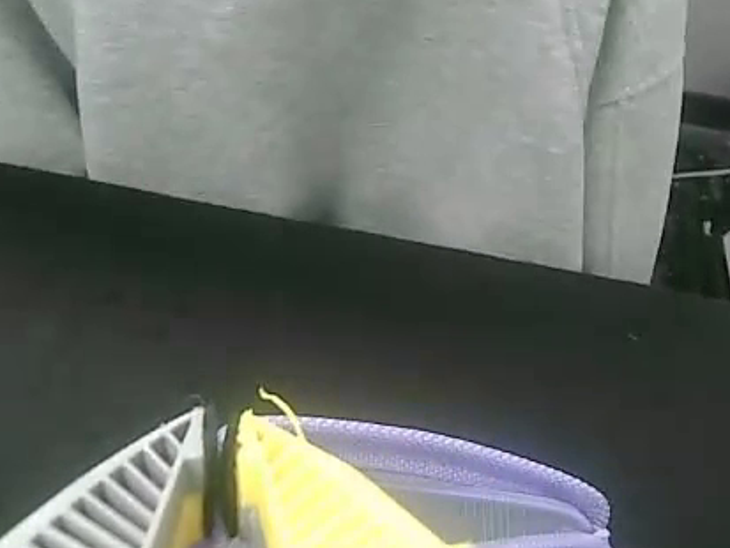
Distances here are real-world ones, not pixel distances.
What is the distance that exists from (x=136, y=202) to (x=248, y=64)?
9.7 cm

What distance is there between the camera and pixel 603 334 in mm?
419

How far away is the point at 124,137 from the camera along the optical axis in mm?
414

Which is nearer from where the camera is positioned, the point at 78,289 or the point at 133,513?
the point at 133,513

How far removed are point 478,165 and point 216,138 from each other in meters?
0.136

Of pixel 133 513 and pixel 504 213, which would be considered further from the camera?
pixel 504 213

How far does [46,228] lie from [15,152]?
0.057 m

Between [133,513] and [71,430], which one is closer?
[133,513]

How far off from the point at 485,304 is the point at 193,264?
5.95 inches

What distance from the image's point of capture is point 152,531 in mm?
95

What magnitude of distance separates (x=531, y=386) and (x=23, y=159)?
0.295 meters

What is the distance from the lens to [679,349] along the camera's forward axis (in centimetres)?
42.0

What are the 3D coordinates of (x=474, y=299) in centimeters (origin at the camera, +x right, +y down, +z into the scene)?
(5.6, 1.3, 42.0)

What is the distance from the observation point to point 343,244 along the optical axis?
42.9 cm

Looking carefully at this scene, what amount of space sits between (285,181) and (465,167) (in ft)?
0.310

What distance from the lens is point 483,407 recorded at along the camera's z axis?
38.4 cm

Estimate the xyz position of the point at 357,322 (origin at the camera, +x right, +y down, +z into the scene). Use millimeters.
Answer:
(-4, 24, 402)

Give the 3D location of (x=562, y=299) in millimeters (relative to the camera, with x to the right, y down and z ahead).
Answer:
(102, 13, 428)

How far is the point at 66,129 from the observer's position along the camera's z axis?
0.433m

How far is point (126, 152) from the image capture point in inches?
16.51

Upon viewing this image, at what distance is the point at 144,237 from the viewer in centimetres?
41.3
